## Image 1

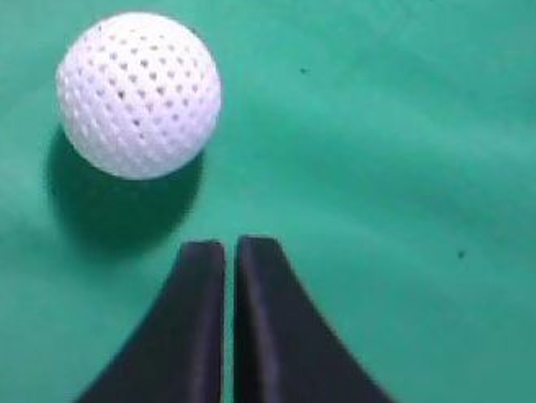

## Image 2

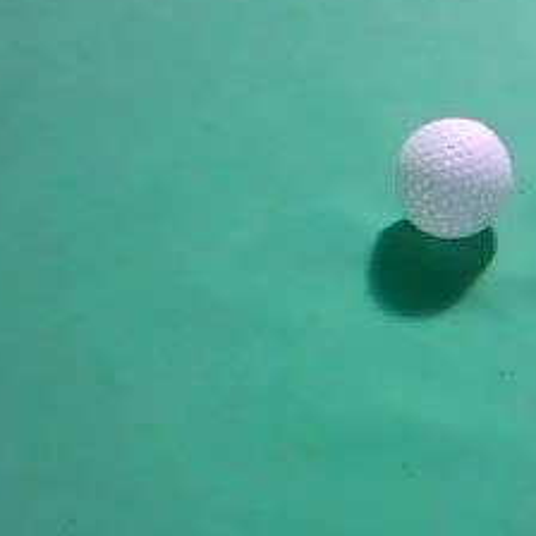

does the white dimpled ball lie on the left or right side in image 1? Left
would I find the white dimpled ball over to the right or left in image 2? Right
